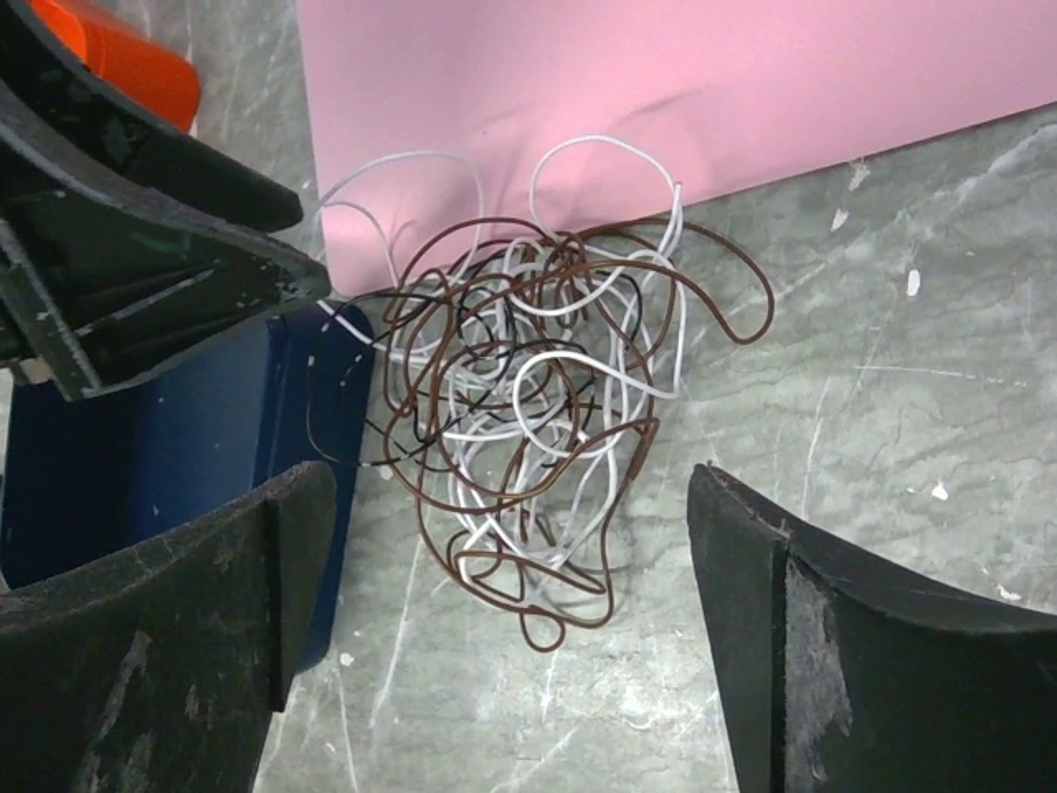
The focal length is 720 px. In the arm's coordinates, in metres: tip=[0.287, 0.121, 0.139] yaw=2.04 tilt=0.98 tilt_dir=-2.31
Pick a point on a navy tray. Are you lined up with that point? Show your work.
Navy tray: at (131, 458)
Going straight down, the gripper lands at: (687, 449)
Offset right in the image ≈ -0.328 m
Offset up in the image ≈ -0.014 m
Image right, in the arm's axes = (cos(yaw), sin(yaw)) = (cos(2.04), sin(2.04)) = (-0.452, 0.892)
Image up, in the arm's axes = (-sin(yaw), cos(yaw)) = (-0.892, -0.452)
Move = offset right × image right + offset up × image up = -0.328 × (-0.452, 0.892) + (-0.014) × (-0.892, -0.452) = (0.161, -0.286) m
New position = tip + move = (0.287, 0.121) + (0.161, -0.286) = (0.448, -0.165) m
Distance to move = √(0.161² + (-0.286)²) = 0.328 m
Lined up (within 0.02 m)? 0.328 ≥ 0.02, so no
